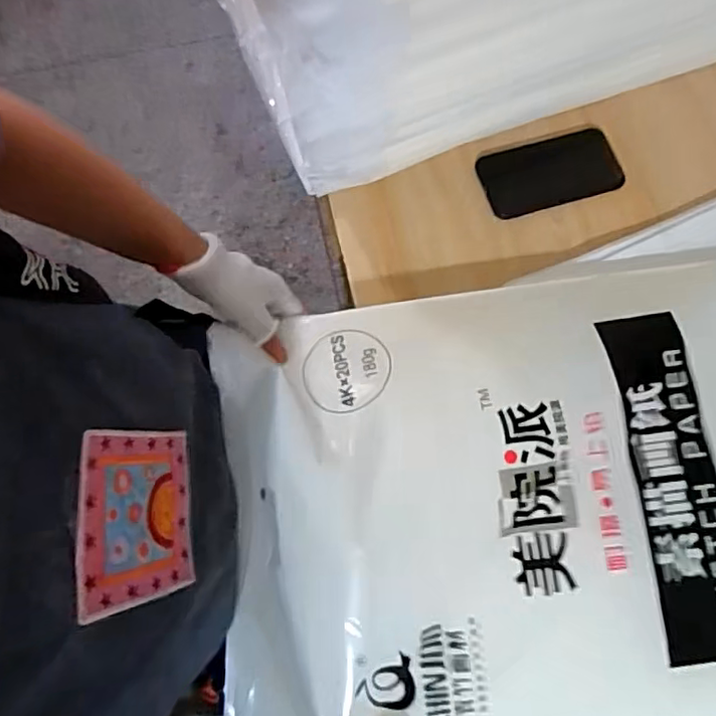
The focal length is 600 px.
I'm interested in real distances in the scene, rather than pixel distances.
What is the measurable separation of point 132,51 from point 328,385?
152.0 cm

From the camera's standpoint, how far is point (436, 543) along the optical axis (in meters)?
0.496

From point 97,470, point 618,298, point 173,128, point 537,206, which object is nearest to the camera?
point 97,470

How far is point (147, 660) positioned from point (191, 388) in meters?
0.148

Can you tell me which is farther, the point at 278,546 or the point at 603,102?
the point at 603,102

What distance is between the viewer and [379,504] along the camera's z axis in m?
0.495

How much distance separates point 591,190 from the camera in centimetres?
63.1

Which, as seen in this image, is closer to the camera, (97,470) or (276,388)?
(97,470)

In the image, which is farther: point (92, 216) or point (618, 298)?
point (618, 298)

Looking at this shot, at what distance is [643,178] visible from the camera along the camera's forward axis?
638 millimetres

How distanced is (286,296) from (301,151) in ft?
0.436

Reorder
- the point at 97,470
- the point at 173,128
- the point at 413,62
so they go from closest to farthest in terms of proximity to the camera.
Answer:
the point at 97,470 < the point at 413,62 < the point at 173,128

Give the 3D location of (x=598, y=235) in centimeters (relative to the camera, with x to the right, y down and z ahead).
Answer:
(25.1, -13.1, 62.3)

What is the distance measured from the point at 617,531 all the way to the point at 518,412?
12.2 cm

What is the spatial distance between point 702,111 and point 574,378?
382mm

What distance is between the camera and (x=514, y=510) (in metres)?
0.500

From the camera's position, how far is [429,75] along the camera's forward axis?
0.486 metres

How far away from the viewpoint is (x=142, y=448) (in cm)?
31.5

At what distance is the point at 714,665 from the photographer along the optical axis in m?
0.502

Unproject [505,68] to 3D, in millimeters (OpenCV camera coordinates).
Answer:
(131, -260, 517)

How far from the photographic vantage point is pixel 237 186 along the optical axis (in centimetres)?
154.5

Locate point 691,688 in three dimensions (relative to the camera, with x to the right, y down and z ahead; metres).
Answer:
(0.259, 0.254, 0.496)

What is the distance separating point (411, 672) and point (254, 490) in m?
0.188
